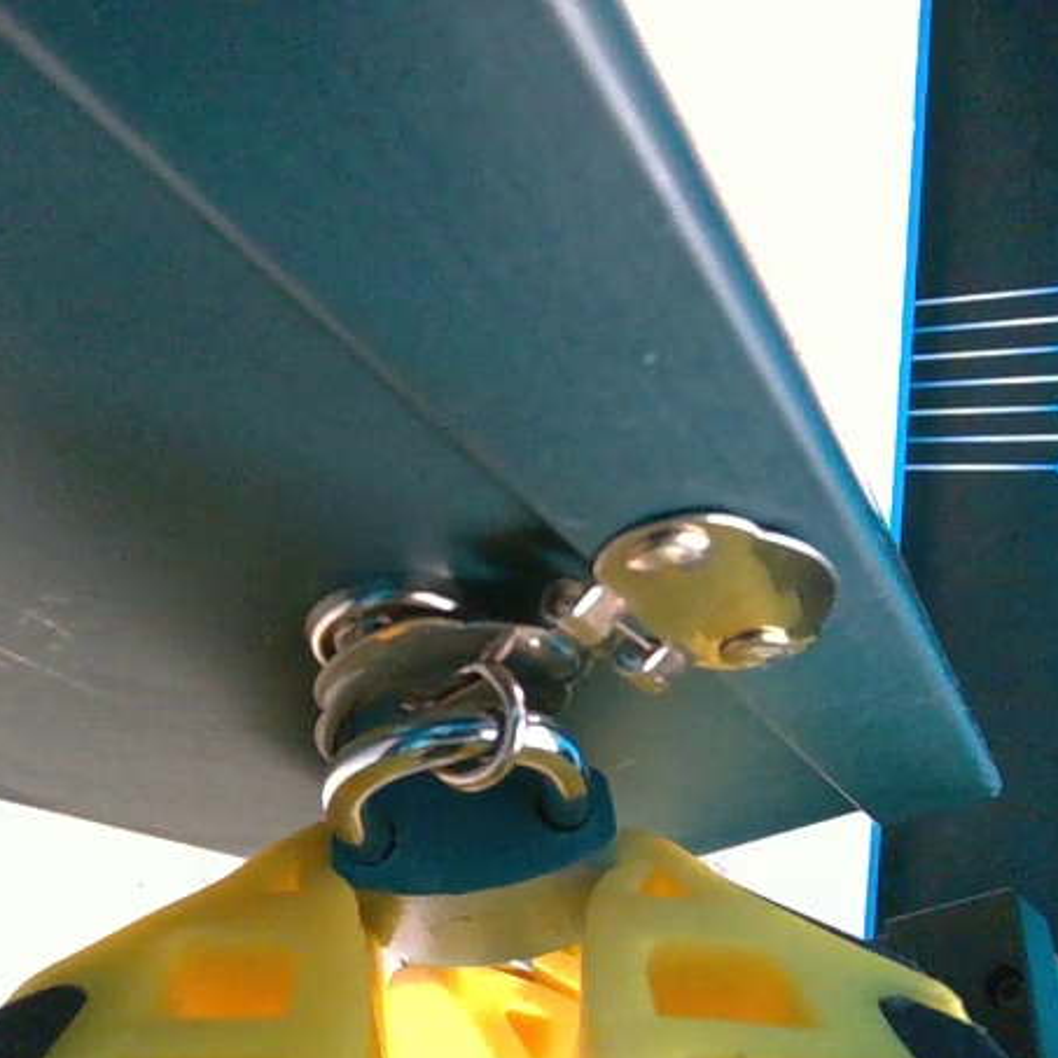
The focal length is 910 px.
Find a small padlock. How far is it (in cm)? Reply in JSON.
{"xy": [463, 874], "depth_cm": 7.8}
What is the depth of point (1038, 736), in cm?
56.4
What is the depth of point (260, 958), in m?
0.07
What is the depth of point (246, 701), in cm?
9.2
